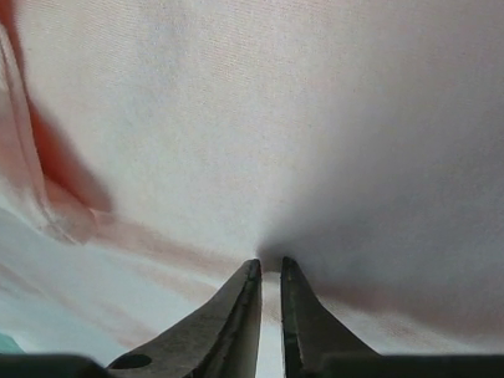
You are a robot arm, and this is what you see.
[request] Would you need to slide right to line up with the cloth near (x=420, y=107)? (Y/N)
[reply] Y
